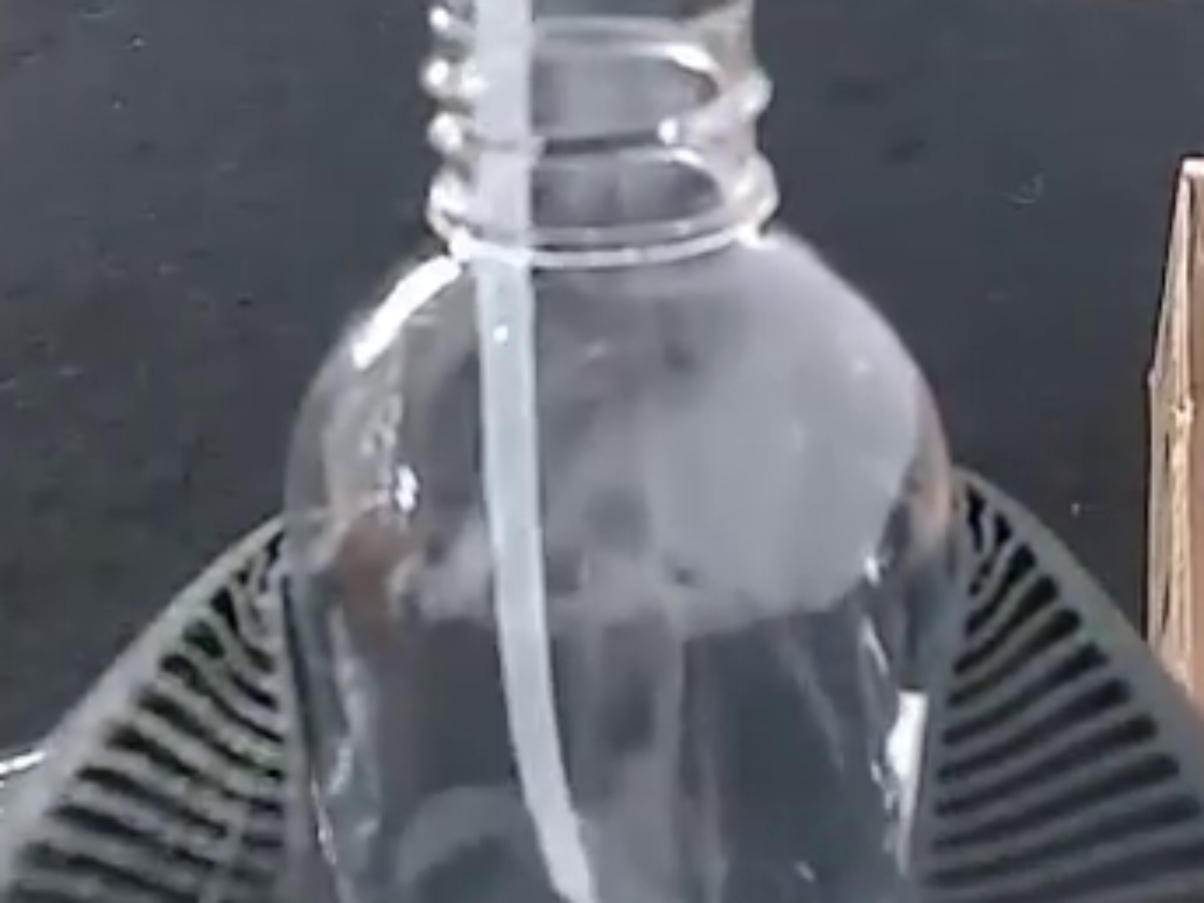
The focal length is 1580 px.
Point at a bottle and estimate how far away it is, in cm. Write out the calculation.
Pixel: (610, 799)
Opposite edges: (288, 526), (953, 526)
Size in the image = 953 − 288 = 665 px
Real size ≈ 4.5 cm
Depth = focal length × real size ÷ size in the image = 1580 × 4.5 ÷ 665 = 10.7 cm
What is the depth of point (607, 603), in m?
0.097
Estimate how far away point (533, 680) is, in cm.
9.9
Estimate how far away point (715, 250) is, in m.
0.097
